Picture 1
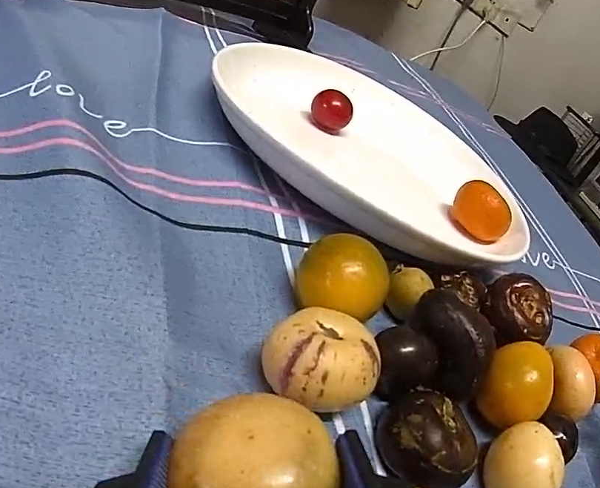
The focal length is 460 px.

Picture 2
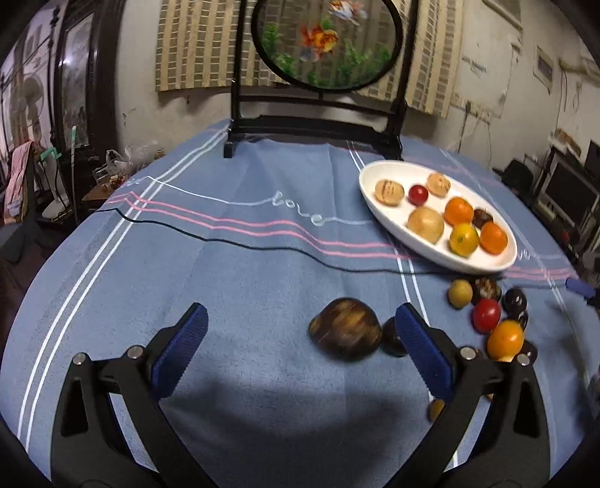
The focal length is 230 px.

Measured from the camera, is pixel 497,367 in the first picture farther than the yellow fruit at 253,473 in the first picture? yep
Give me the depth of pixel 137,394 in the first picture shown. 0.125 m
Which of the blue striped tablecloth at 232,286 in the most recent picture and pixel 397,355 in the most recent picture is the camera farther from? the blue striped tablecloth at 232,286 in the most recent picture
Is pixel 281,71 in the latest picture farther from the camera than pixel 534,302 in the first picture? yep
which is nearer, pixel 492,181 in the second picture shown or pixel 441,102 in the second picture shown pixel 492,181 in the second picture shown
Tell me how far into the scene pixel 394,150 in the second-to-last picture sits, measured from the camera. 0.373 m
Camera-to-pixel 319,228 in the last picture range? 0.246 m
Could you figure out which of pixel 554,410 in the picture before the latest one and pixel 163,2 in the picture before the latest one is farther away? pixel 163,2 in the picture before the latest one
